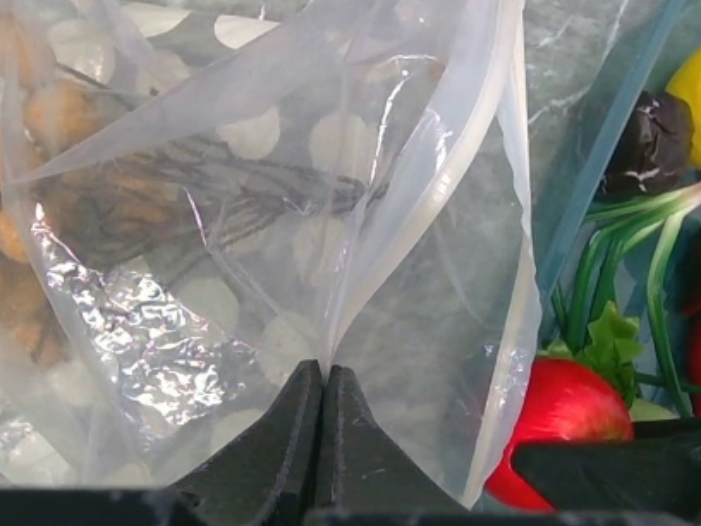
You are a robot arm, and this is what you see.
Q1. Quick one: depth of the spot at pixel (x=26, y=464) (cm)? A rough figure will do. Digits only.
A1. 28

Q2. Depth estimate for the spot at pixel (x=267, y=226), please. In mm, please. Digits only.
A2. 309

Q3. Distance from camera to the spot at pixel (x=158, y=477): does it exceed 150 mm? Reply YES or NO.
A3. YES

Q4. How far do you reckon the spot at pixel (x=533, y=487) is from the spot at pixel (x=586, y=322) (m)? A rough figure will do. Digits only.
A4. 0.11

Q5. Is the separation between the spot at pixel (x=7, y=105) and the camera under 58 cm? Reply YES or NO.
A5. YES

